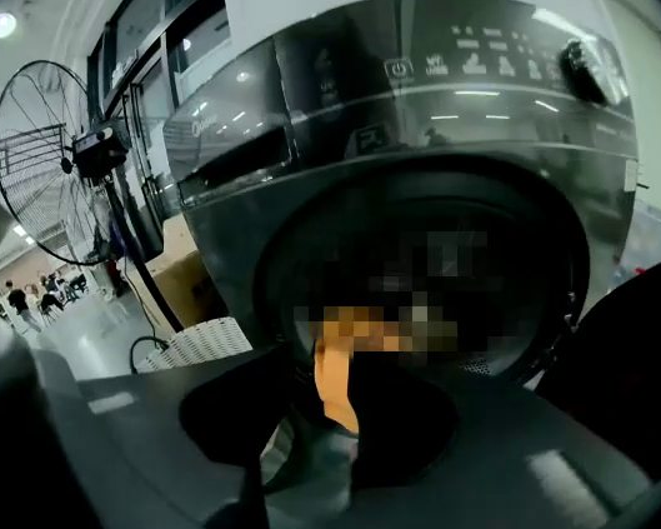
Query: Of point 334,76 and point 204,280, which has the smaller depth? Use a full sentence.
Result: Measured from the camera, the closer of point 334,76 and point 204,280 is point 334,76.
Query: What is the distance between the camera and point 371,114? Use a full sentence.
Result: From the viewpoint of this photo, point 371,114 is 10.2 centimetres away.
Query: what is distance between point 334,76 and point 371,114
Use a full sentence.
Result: The straight-line distance between point 334,76 and point 371,114 is 3.9 centimetres.
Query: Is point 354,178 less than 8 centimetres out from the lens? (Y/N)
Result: N.
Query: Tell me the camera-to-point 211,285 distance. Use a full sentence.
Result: The estimated depth of point 211,285 from the camera is 102.4 centimetres.
